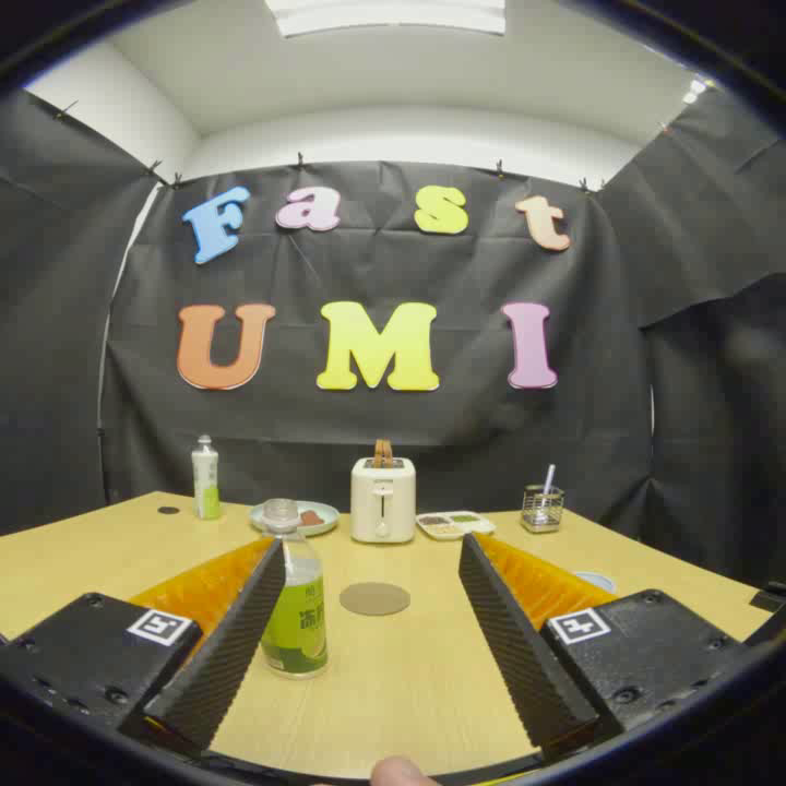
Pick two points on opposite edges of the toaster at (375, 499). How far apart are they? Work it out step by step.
Physical span ≈ 11.8 cm
Endpoints: (350, 499), (415, 499)
Span in pixels = 415 - 350 = 65 px
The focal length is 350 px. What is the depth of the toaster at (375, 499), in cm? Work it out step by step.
Distance = focal length · physical span / span in pixels = 350 · 11.8 / 65 = 63.5 cm
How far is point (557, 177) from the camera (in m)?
1.102
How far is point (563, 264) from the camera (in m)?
1.008
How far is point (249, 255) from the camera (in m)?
1.002
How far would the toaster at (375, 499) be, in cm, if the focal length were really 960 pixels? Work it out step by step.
Distance = focal length · physical span / span in pixels = 960 · 11.8 / 65 = 174.3 cm
